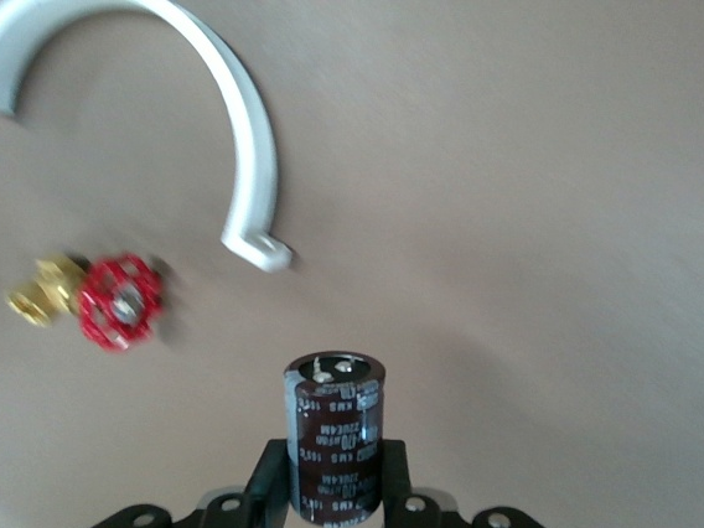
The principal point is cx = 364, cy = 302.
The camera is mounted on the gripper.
Question: in camera coordinates (x right, y down, z forward), what is the position of the red valve? use centimeters.
Answer: (-12.6, 0.0, 24.5)

Question: Tell me the coordinates of the dark brown electrolytic capacitor in the camera's frame of reference, where the axes are x right, y down, z forward, in centimeters.
Answer: (-0.9, 4.0, 13.8)

